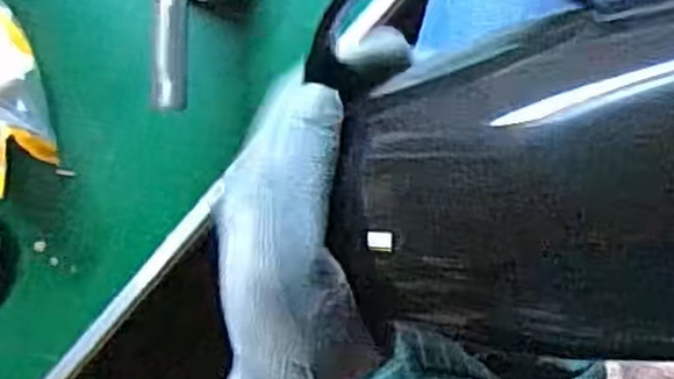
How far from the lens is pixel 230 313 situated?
0.327 m

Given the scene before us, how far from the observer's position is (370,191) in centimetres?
35.6

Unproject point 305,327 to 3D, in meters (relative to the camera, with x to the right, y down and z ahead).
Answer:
(-0.010, 0.046, 0.305)

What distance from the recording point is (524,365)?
1.560ft

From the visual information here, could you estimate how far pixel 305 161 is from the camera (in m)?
0.297

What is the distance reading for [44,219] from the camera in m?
0.582

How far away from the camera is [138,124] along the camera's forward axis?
1.946ft

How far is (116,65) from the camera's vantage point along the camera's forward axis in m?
0.583

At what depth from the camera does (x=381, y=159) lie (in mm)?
355

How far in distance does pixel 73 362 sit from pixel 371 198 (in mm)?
294

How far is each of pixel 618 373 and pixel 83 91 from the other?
0.369 meters

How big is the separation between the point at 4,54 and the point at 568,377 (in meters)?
0.377

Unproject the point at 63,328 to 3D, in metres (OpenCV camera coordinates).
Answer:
(-0.172, 0.087, 0.596)

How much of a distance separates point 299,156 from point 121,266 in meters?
0.334

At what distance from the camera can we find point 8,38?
0.550 m

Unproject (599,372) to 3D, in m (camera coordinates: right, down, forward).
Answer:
(0.149, 0.103, 0.494)

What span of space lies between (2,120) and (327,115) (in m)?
0.285
